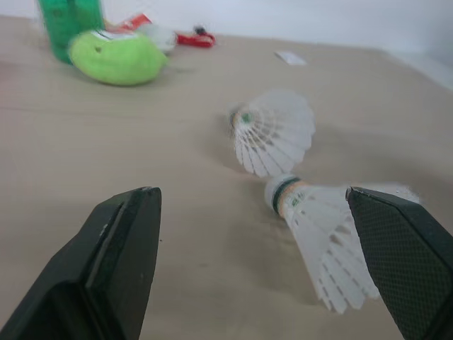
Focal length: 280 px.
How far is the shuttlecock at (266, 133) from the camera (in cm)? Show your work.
Physical size ≈ 6.9 cm
Endpoints: (234, 140), (314, 125)
Size in the image = √((314 - 234)² + (140 - 125)²) = 81 px
Distance from the camera = focal length · physical size / size in the image = 280 · 6.9 / 81 = 23.9 cm
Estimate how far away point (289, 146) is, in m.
0.225
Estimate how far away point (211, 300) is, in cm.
13.3
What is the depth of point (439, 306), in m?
0.060
